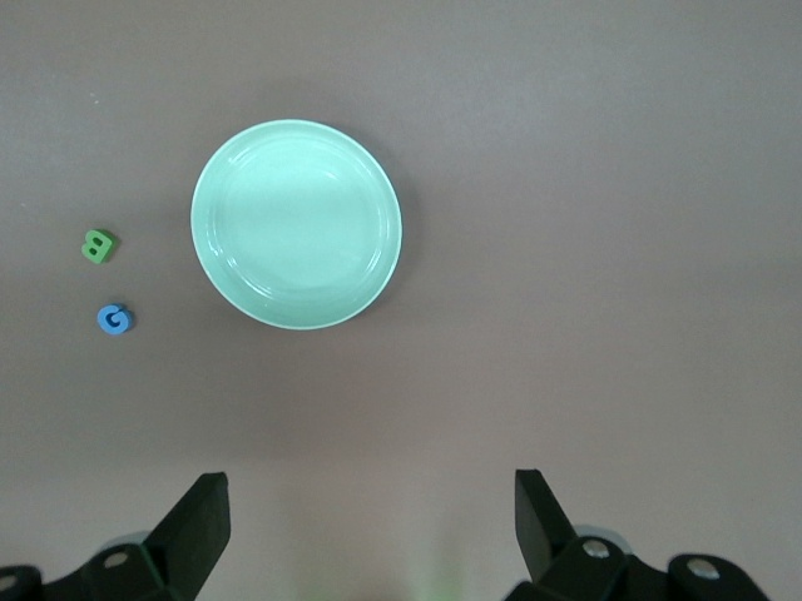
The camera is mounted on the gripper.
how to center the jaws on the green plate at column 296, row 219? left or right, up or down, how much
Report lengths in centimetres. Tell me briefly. Roughly 9.2 cm left and 10.4 cm up.
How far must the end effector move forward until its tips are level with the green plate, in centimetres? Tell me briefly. Roughly 32.8 cm.
